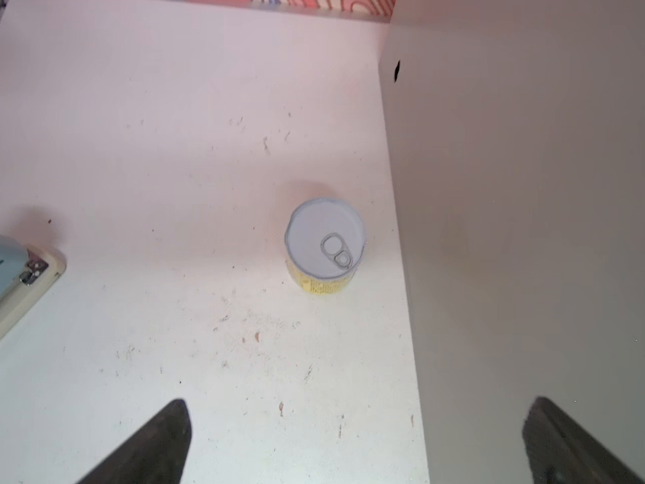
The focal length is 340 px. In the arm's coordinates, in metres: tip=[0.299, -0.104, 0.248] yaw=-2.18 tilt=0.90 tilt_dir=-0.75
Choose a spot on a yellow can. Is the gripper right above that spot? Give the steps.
Yellow can: at (325, 243)
Where the gripper would land: (307, 401)
Offset right in the picture ≈ 0.006 m
Offset up in the picture ≈ 0.120 m
Picture right, in the arm's axes = (cos(yaw), sin(yaw)) = (cos(-2.18), sin(-2.18)) = (-0.572, -0.820)
Picture up, in the arm's axes = (-sin(yaw), cos(yaw)) = (0.820, -0.572)
Move = offset right × picture right + offset up × picture up = 0.006 × (-0.572, -0.820) + 0.120 × (0.820, -0.572) = (0.095, -0.074) m
Target = tip + move = (0.299, -0.104) + (0.095, -0.074) = (0.394, -0.178) m
Distance to move = √(0.095² + (-0.074)²) = 0.120 m
Lined up (within 0.02 m)? 0.120 ≥ 0.02, so no
